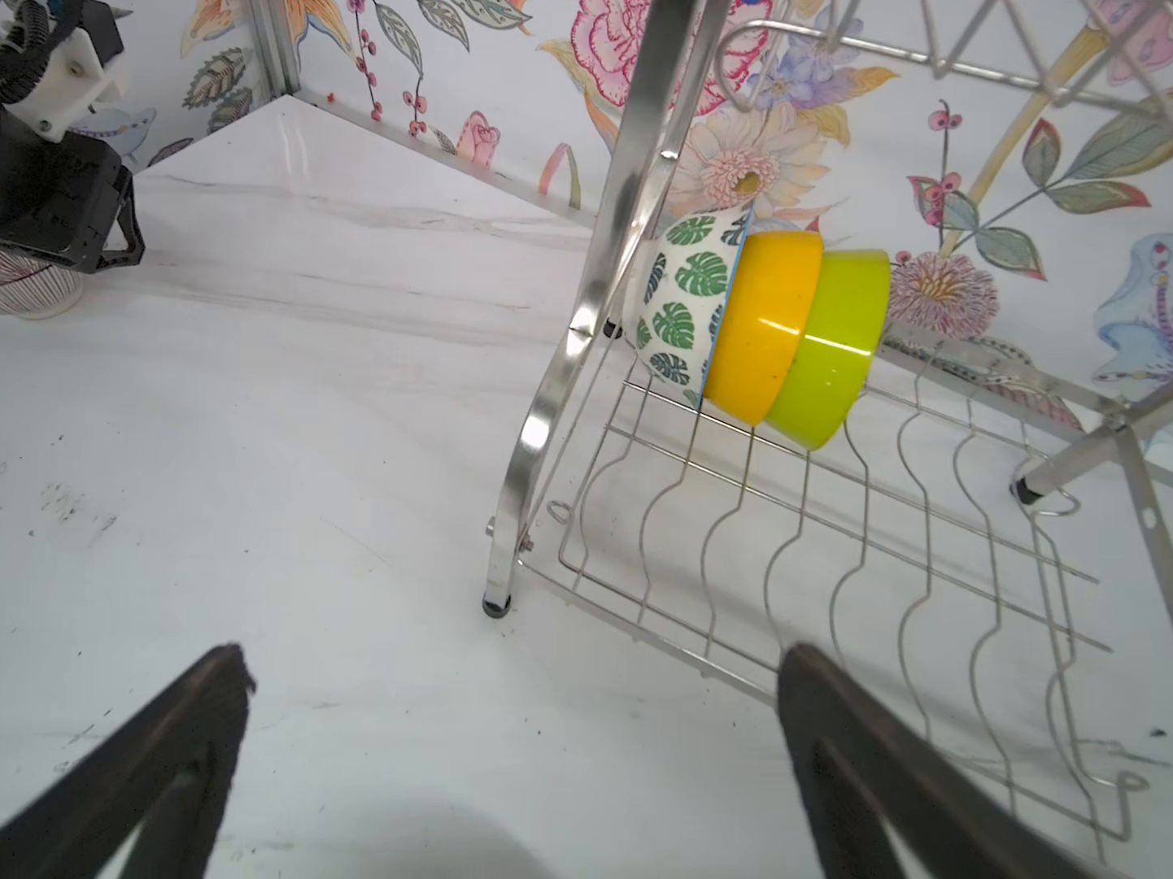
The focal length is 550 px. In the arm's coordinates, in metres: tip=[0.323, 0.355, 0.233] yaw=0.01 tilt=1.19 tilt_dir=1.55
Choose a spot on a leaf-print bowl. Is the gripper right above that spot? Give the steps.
Leaf-print bowl: at (680, 301)
Going straight down, the gripper lands at: (466, 806)
Error right in the picture ≈ 0.101 m
Error up in the picture ≈ 0.187 m
Picture right, in the arm's axes = (cos(yaw), sin(yaw)) = (cos(0.01), sin(0.01)) = (1.000, 0.010)
Picture up, in the arm's axes = (-sin(yaw), cos(yaw)) = (-0.010, 1.000)
Move = error right × picture right + error up × picture up = 0.101 × (1.000, 0.010) + 0.187 × (-0.010, 1.000) = (0.099, 0.188) m
Target = tip + move = (0.323, 0.355) + (0.099, 0.188) = (0.422, 0.543) m
Length of the move = √(0.099² + 0.188²) = 0.212 m
Lined up (within 0.02 m)? 0.212 ≥ 0.02, so no
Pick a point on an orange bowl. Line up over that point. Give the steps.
Orange bowl: at (763, 325)
Going straight down, the gripper lands at: (466, 806)
Error right in the picture ≈ 0.141 m
Error up in the picture ≈ 0.172 m
Picture right, in the arm's axes = (cos(yaw), sin(yaw)) = (cos(0.01), sin(0.01)) = (1.000, 0.010)
Picture up, in the arm's axes = (-sin(yaw), cos(yaw)) = (-0.010, 1.000)
Move = error right × picture right + error up × picture up = 0.141 × (1.000, 0.010) + 0.172 × (-0.010, 1.000) = (0.139, 0.173) m
Target = tip + move = (0.323, 0.355) + (0.139, 0.173) = (0.462, 0.528) m
Length of the move = √(0.139² + 0.173²) = 0.222 m
Lined up before the move (within 0.02 m)? 0.222 ≥ 0.02, so no
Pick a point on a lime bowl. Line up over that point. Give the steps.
Lime bowl: at (836, 342)
Going straight down, the gripper lands at: (466, 806)
Error right in the picture ≈ 0.175 m
Error up in the picture ≈ 0.161 m
Picture right, in the arm's axes = (cos(yaw), sin(yaw)) = (cos(0.01), sin(0.01)) = (1.000, 0.010)
Picture up, in the arm's axes = (-sin(yaw), cos(yaw)) = (-0.010, 1.000)
Move = error right × picture right + error up × picture up = 0.175 × (1.000, 0.010) + 0.161 × (-0.010, 1.000) = (0.173, 0.163) m
Target = tip + move = (0.323, 0.355) + (0.173, 0.163) = (0.496, 0.518) m
Length of the move = √(0.173² + 0.163²) = 0.238 m
Lined up before the move (within 0.02 m)? 0.238 ≥ 0.02, so no
